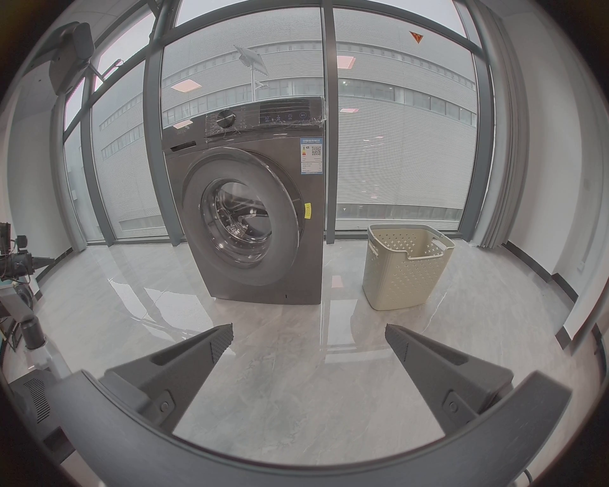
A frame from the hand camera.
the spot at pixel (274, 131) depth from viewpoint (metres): 0.423
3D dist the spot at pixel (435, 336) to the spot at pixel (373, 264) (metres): 0.449
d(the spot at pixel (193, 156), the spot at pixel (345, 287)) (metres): 0.920
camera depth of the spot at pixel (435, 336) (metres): 0.547
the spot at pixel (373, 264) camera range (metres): 0.687
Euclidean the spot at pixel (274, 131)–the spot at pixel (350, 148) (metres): 0.859
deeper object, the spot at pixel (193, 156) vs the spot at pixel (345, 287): spot at pixel (345, 287)
